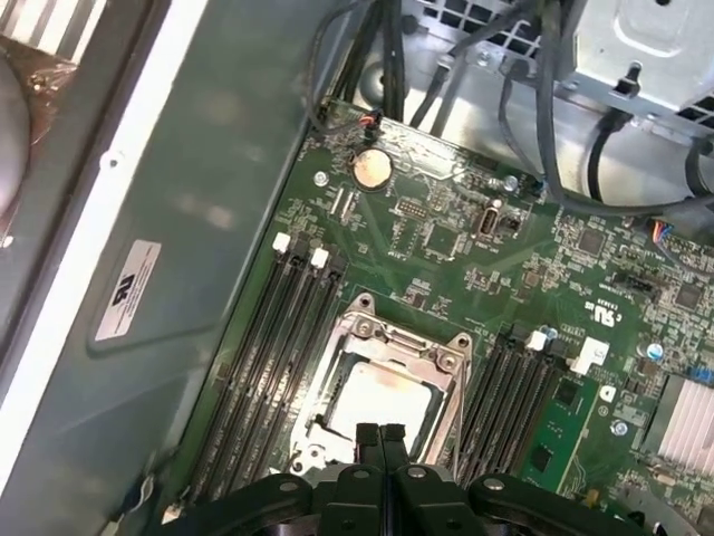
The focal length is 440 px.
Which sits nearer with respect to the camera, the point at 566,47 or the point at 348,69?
the point at 566,47

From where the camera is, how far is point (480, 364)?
0.761 ft

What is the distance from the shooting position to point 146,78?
0.290ft

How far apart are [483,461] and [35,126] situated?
0.32 m

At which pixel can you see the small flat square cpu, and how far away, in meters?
(379, 400), 0.225 meters

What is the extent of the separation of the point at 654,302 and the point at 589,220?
54 millimetres

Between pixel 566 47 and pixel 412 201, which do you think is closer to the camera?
pixel 566 47

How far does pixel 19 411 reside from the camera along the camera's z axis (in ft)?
0.28

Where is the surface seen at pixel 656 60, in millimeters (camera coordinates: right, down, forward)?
(106, -74, 154)

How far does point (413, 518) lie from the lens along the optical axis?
3.73 inches

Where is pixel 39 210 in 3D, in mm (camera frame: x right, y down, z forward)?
(-62, -12, 87)

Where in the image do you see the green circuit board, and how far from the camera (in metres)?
[446,241], 0.235 metres

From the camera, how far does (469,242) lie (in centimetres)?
23.4

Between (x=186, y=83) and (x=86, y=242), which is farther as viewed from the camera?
(x=186, y=83)

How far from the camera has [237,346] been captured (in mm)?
236

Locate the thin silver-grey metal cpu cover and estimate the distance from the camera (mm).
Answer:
(393, 344), 227 mm

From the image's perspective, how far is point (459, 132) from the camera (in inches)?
9.86

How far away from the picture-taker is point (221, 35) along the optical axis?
12.1cm

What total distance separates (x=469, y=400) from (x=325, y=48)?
192 millimetres

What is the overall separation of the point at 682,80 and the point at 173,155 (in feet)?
0.56
